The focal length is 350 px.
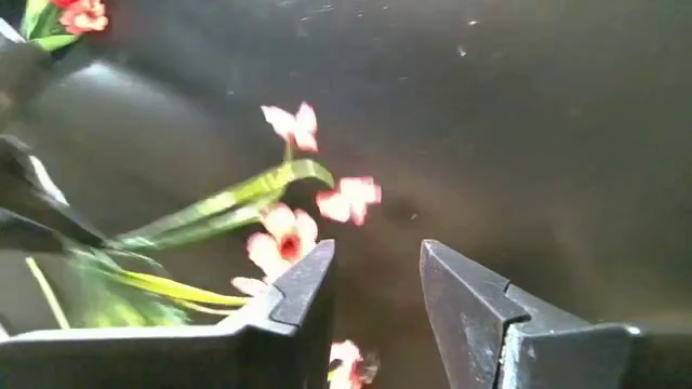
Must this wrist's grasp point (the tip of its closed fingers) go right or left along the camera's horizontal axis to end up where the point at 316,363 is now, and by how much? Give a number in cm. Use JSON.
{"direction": "left", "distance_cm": 1.8}

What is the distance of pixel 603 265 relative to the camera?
178 millimetres

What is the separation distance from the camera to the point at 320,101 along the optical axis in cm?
26.0

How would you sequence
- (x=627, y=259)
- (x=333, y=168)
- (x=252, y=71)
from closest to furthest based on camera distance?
(x=627, y=259), (x=333, y=168), (x=252, y=71)

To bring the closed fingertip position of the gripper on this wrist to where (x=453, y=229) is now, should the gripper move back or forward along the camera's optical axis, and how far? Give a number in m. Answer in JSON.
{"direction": "forward", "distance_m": 0.101}

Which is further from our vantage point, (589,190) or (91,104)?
(91,104)

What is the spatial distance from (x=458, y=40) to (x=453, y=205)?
10.5cm

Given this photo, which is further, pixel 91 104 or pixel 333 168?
pixel 91 104

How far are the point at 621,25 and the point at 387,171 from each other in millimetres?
150

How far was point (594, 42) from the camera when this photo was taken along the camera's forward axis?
19.1 centimetres

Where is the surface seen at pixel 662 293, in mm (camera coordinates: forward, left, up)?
(167, -148, -48)

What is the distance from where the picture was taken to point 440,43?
227mm

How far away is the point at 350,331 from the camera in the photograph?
0.756 ft

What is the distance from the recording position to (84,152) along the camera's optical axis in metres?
0.38

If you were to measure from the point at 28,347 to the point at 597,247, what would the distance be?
0.705 feet

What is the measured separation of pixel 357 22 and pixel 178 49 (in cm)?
18.9

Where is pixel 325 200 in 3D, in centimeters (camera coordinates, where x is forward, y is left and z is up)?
(24.9, 1.9, -0.4)

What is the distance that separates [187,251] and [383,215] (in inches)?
7.08

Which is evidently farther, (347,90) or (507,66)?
(347,90)

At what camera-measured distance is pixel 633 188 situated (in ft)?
0.58

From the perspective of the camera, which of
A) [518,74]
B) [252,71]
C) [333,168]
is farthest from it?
[252,71]

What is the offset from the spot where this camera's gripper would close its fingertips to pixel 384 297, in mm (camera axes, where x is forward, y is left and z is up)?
(114, -9, -47)

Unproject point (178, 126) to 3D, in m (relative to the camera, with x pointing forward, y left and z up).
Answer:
(0.323, 0.161, 0.062)

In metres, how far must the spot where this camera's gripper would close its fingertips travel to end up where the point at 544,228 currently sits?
0.12

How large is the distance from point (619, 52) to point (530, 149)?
66 mm

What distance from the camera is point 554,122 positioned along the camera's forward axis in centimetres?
19.5

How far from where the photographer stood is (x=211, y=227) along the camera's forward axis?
0.954 ft
